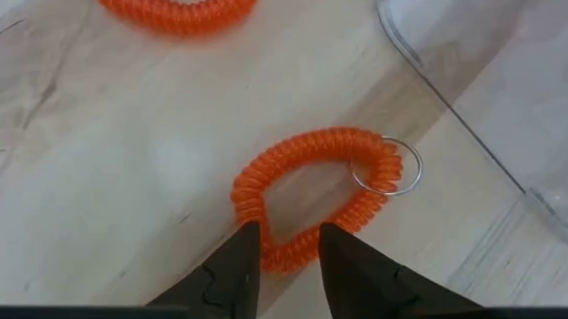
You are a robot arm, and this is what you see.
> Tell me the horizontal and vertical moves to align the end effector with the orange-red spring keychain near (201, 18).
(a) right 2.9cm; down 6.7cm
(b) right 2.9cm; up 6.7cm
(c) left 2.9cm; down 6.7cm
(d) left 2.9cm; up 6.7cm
(d)
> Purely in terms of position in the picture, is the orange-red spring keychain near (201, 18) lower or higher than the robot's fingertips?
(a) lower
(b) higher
(b)
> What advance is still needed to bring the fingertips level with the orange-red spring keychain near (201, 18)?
2.2cm
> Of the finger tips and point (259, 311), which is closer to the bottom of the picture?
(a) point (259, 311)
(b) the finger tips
(a)
